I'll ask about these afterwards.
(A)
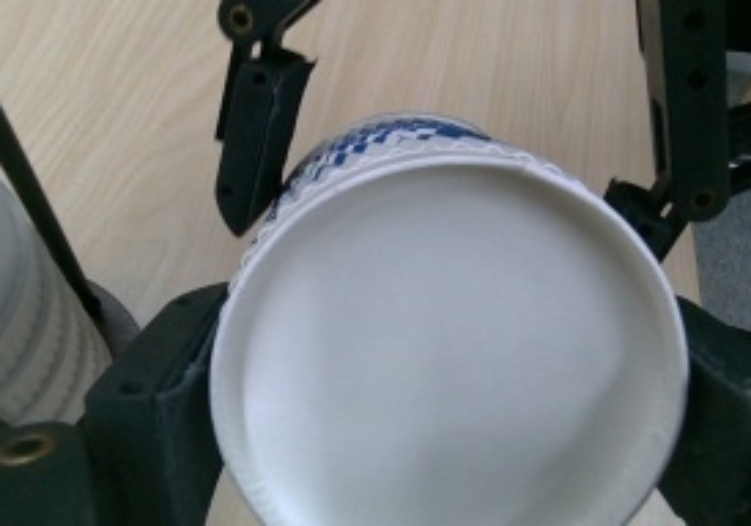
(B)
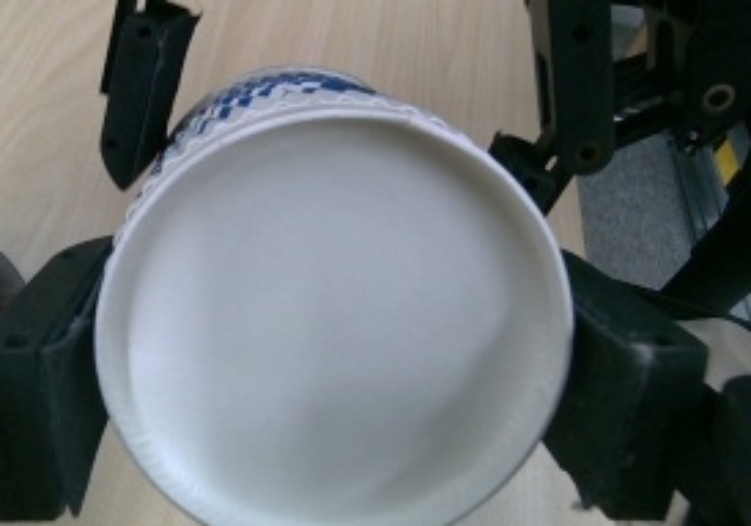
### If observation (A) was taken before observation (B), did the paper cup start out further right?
Yes.

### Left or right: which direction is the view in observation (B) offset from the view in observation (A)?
Right.

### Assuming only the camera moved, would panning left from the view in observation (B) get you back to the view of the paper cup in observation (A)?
Yes.

